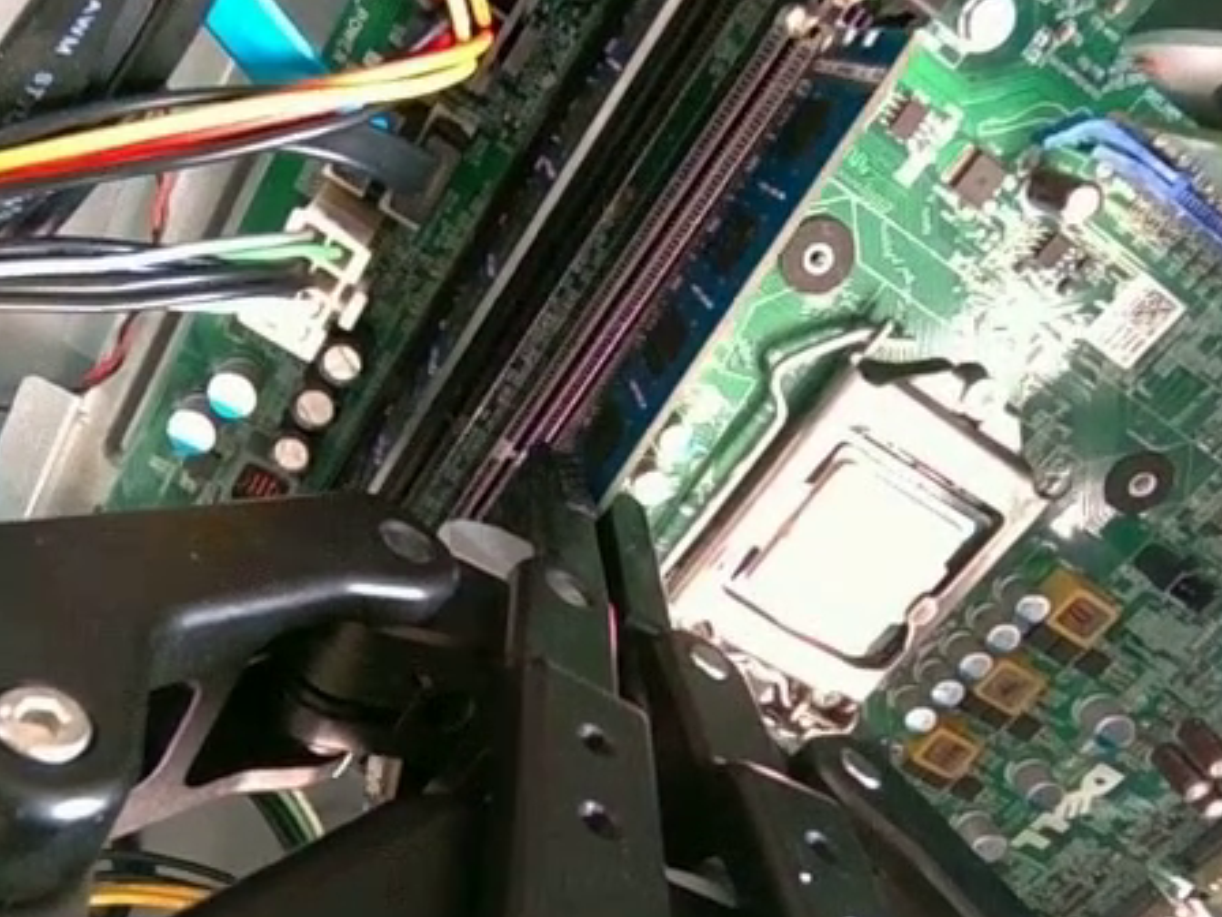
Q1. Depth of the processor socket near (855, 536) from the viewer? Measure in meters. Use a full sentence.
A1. Relative to the camera, the processor socket near (855, 536) sits at a depth of 0.189 m.

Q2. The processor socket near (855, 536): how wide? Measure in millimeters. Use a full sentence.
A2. The processor socket near (855, 536) is roughly 55 mm across.

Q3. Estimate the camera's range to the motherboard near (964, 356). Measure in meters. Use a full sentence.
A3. The motherboard near (964, 356) appears at a camera distance of 0.178 m.

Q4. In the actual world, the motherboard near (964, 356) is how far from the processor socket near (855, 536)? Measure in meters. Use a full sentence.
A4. The motherboard near (964, 356) and the processor socket near (855, 536) are 0.035 m apart.

